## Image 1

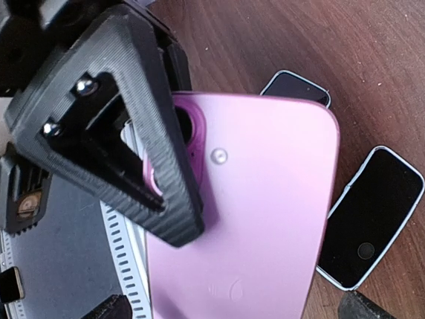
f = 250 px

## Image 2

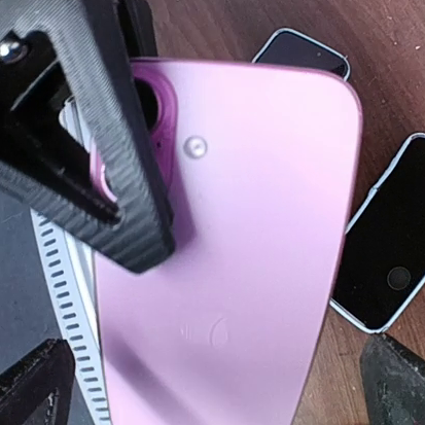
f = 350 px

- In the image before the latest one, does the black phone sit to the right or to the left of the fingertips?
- right
